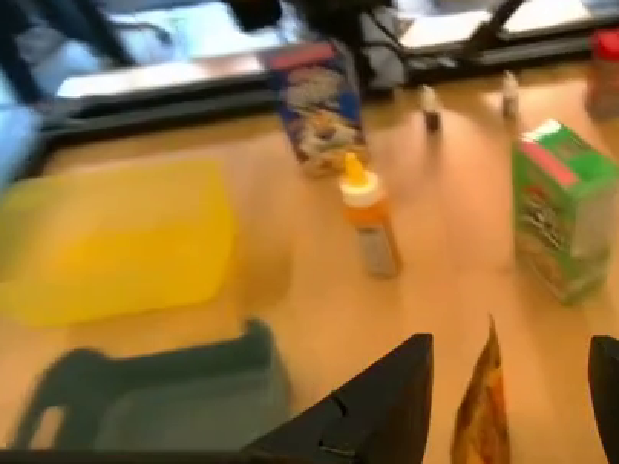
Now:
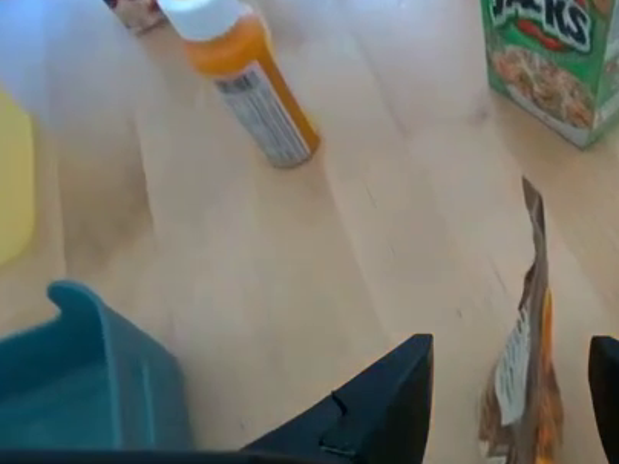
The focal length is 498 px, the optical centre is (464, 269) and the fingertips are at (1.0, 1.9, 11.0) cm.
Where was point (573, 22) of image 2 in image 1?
[556, 234]
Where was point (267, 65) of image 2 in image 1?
[385, 223]
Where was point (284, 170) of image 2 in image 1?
[378, 280]
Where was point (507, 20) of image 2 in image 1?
[524, 221]
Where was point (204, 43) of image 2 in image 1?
[357, 209]
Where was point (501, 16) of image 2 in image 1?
[521, 218]
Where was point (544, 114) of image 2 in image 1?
[543, 277]
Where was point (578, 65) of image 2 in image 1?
[557, 256]
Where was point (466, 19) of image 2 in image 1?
[504, 214]
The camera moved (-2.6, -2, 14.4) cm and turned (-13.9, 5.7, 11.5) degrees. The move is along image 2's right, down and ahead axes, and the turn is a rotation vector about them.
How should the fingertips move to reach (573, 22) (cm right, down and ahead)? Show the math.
In image 1: (556, 234)
Lens distortion: small
Without the rotation = (556, 234) rotated by (13.9, -5.7, -11.5) degrees = (487, 96)
Shift in x = 487 − 573 = -86 px
Pixels from centre = 487 − 464 = 23 px
Depth = (focal length × move right − pixels from centre × move ahead) / shift = (498 × (-2.6) − 23 × 14.4) / (-86) = (-1294.8 − 331.2) / (-86) = -1626 / (-86) = 18.9 cm
Right of the camera = (x − centre x) × depth / focal length = (573 − 464) × 18.9 / 498 = 4.1 cm
Down from the camera = (y − centre y) × depth / focal length = (22 − 269) × 18.9 / 498 = -9.4 cm
From the fingertips = (right, down, depth) − fingertips = (4.1, -9.4, 18.9) − (1.0, 1.9, 11.0) = (3.1, -11.3, 7.9) cm
If I closed now, would that point be between the fingertips? no
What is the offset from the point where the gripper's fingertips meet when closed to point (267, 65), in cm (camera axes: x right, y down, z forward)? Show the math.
In image 1: (385, 223)
Lens distortion: small
Without the rotation = (385, 223) rotated by (13.9, -5.7, -11.5) degrees = (307, 118)
Shift in y = 118 − 65 = 53 px
Pixels from centre = 118 − 269 = -151 px
Depth = (focal length × move down − pixels from centre × move ahead) / shift = (498 × (-2) − (-151) × 14.4) / 53 = (-996 − (-2174.4)) / 53 = 1178.4 / 53 = 22.2 cm
Right of the camera ≈ -8.8 cm
Down from the camera ≈ -9.2 cm
From the fingertips = (right, down, depth) − fingertips = (-8.8, -9.2, 22.2) − (1.0, 1.9, 11.0) = (-9.8, -11.1, 11.2) cm
If I closed now, would that point be between the fingertips? no
